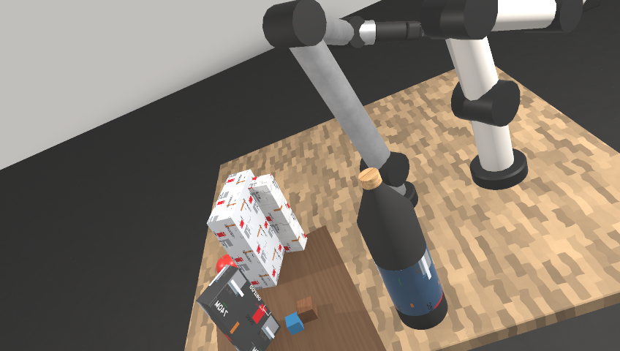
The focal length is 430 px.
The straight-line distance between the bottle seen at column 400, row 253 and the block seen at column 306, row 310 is 278 mm.
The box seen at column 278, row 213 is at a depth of 954 mm.
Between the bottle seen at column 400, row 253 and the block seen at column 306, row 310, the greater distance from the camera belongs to the block.
